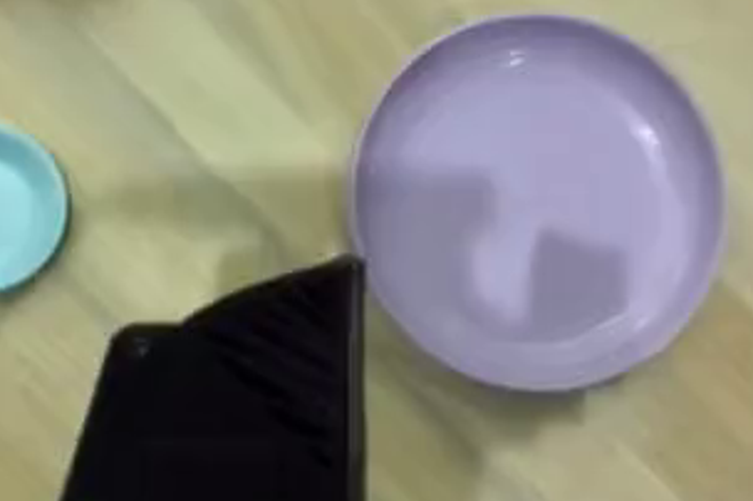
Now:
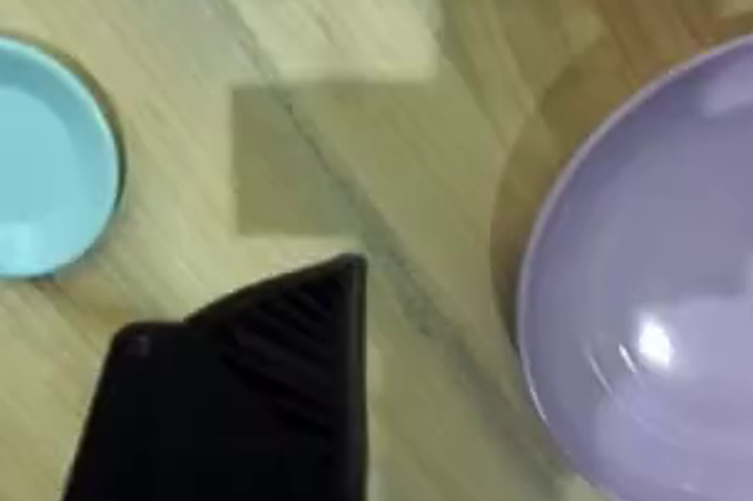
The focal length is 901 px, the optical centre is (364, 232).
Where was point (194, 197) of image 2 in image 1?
[123, 221]
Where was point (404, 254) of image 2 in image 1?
[277, 237]
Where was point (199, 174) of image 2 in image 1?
[125, 204]
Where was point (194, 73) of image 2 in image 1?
[116, 136]
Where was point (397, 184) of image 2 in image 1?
[264, 189]
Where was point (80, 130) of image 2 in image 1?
[40, 180]
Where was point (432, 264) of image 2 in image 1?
[297, 241]
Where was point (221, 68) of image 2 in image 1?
[134, 130]
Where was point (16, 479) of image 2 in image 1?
out of view
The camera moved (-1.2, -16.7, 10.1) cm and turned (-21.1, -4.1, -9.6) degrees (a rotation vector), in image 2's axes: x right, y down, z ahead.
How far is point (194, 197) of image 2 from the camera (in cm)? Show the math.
Same point in image 1: (123, 221)
Lens distortion: small
Corrected for the turn = (123, 221) rotated by (21.1, 4.1, 9.6) degrees = (209, -163)
Disparity in y = -163 − 197 = -360 px
Pixels from centre = -163 − 232 = -395 px
Depth = (focal length × move down − pixels from centre × move ahead) / disparity = (901 × (-16.7) − (-395) × 10.1) / (-360) = (-15046.7 − (-3989.5)) / (-360) = -11057.2 / (-360) = 30.7 cm
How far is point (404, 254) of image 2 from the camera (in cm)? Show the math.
Same point in image 1: (277, 237)
Lens distortion: small
Corrected for the turn = (277, 237) rotated by (21.1, 4.1, 9.6) degrees = (368, -118)
Disparity in y = -118 − 254 = -372 px
Pixels from centre = -118 − 232 = -350 px
Depth = (focal length × move down − pixels from centre × move ahead) / disparity = (901 × (-16.7) − (-350) × 10.1) / (-372) = (-15046.7 − (-3535)) / (-372) = -11511.7 / (-372) = 30.9 cm
